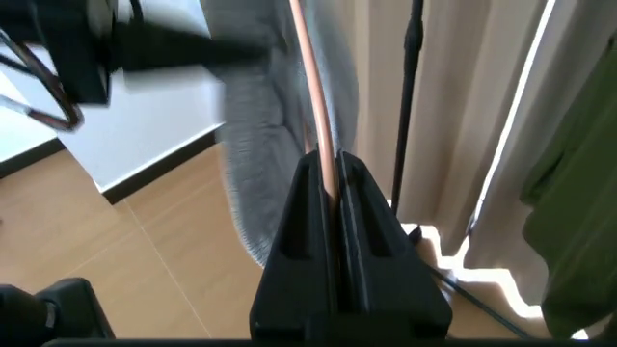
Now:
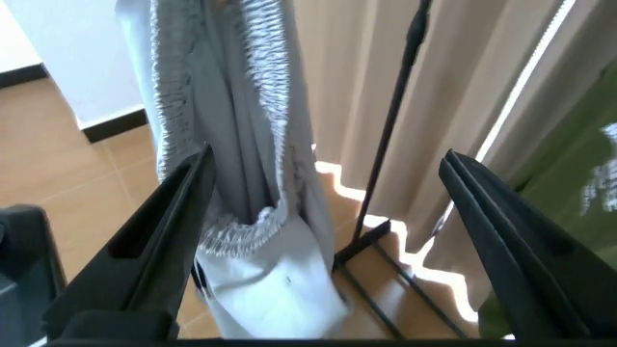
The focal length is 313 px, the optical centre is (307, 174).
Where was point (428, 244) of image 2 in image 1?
[464, 244]
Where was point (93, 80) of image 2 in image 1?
[106, 144]
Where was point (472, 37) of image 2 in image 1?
[469, 32]
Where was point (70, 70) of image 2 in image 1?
[85, 139]
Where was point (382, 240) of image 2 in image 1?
[416, 248]
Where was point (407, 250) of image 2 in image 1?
[444, 254]
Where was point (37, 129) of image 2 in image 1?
[61, 200]
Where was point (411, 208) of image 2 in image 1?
[439, 210]
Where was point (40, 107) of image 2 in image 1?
[60, 179]
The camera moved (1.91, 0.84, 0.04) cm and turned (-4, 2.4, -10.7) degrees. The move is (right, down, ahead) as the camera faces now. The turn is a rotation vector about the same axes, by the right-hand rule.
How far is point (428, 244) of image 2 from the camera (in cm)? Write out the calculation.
In image 1: (464, 244)
Lens distortion: small
Corrected for the turn = (464, 244) rotated by (4, -2.4, 10.7) degrees = (433, 246)
Disparity in x = 433 - 428 = 5 px, too small to triangulate
Depth ≈ 104.8 cm
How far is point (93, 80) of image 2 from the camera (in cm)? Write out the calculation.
In image 1: (106, 144)
Lens distortion: small
Corrected for the turn = (106, 144) rotated by (4, -2.4, 10.7) degrees = (96, 81)
Disparity in x = 96 - 93 = 3 px, too small to triangulate
Depth ≈ 160.0 cm
